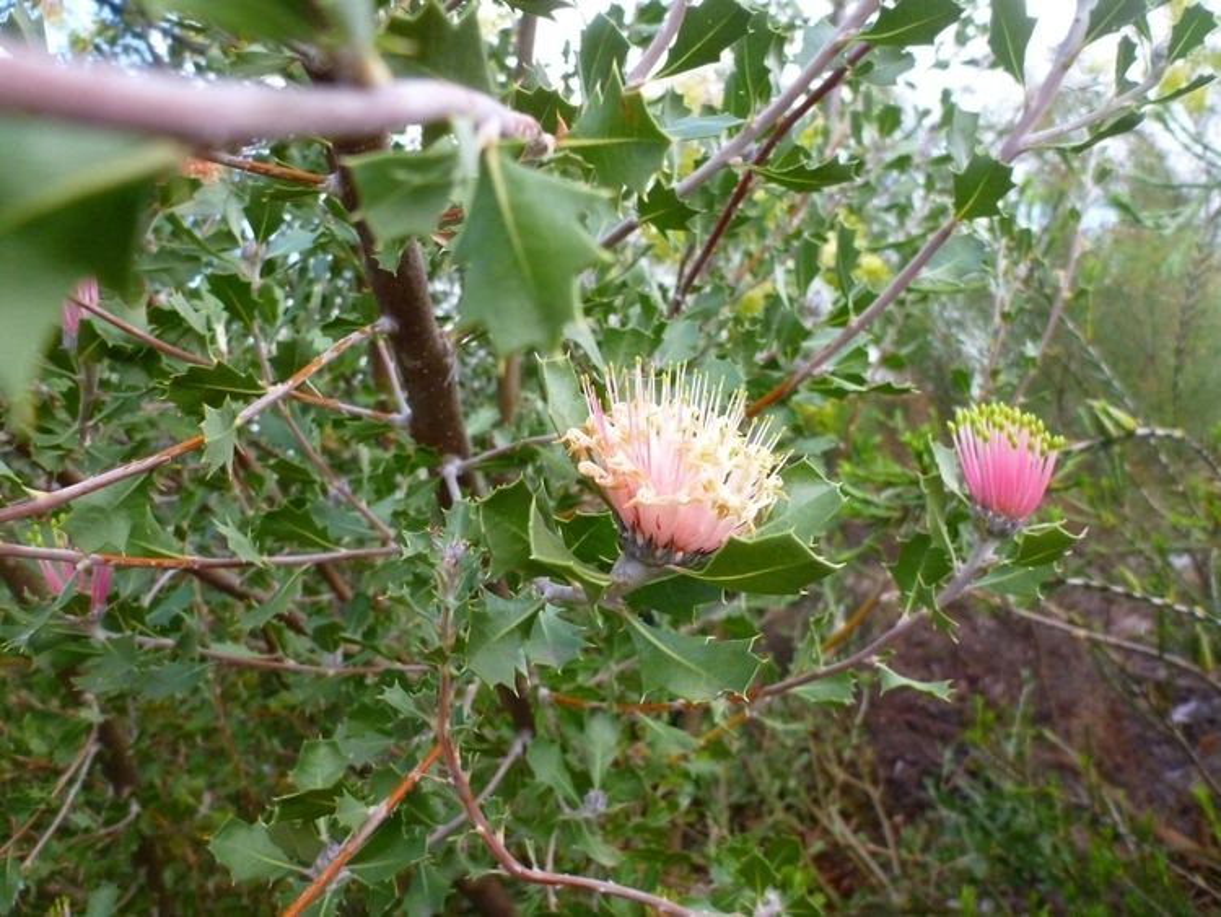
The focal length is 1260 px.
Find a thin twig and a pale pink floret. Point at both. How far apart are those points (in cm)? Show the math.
Thin twig: pixel (751, 175), depth ≈ 50.8 cm
Pale pink floret: pixel (674, 463), depth ≈ 40.7 cm
Offset across the image ≈ 12.2 cm
Depth offset = 50.8 - 40.7 = 10.1 cm
Straight-line distance = sqrt(offset across the image^2 + depth offset^2) = sqrt(12.2^2 + 10.1^2) = 15.8 cm
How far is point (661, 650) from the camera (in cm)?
39.3
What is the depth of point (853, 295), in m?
0.551
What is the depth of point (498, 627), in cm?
39.5
